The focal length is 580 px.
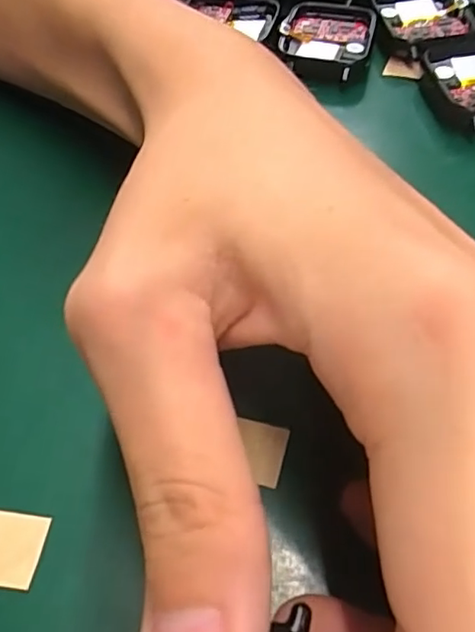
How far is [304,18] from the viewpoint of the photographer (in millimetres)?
239

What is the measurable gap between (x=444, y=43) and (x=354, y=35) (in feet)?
0.12

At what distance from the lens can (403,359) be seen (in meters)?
0.08

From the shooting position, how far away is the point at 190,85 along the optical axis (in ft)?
0.44

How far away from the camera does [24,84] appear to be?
0.21 meters

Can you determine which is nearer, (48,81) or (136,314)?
(136,314)

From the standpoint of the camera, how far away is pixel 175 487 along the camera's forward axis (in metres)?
0.09

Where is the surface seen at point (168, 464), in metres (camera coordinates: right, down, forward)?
(-0.011, 0.023, 0.092)

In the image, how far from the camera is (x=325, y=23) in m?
0.24

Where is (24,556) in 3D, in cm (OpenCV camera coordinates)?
(-4.8, 5.4, 13.2)

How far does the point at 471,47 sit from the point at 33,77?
166 millimetres

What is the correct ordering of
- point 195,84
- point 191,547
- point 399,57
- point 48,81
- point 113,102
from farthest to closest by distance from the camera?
1. point 399,57
2. point 48,81
3. point 113,102
4. point 195,84
5. point 191,547

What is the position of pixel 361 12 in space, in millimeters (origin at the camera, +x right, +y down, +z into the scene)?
(53, -129, 240)

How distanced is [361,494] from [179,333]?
58mm

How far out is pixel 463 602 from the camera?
0.08 m

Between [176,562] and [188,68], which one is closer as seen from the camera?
[176,562]

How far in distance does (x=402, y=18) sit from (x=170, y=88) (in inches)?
6.16

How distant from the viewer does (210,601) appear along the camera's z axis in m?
0.09

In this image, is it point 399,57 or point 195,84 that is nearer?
point 195,84

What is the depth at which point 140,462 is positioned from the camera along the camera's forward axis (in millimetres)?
94

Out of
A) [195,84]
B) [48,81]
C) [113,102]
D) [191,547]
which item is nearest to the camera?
[191,547]
